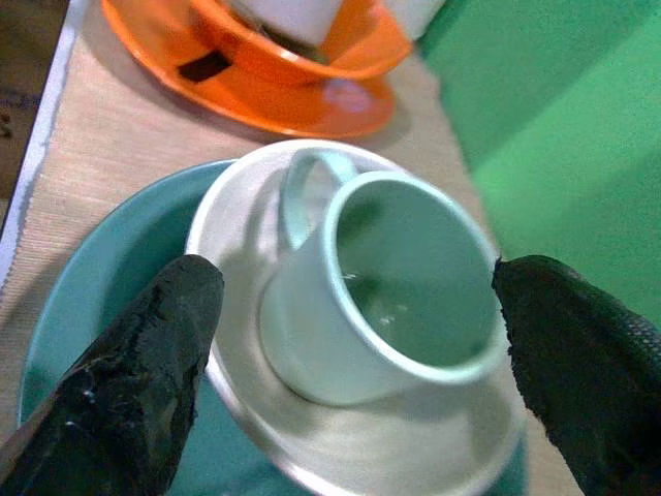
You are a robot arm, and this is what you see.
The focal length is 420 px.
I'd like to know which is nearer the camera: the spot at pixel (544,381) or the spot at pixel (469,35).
Between the spot at pixel (544,381) and the spot at pixel (469,35), the one closer to the camera is the spot at pixel (544,381).

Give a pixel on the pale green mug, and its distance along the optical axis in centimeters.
(399,283), 19 centimeters

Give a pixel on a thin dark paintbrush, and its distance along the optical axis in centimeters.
I can't tell, because I don't see any thin dark paintbrush.

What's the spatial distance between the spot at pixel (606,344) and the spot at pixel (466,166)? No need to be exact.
The spot at pixel (606,344) and the spot at pixel (466,166) are 33 centimeters apart.

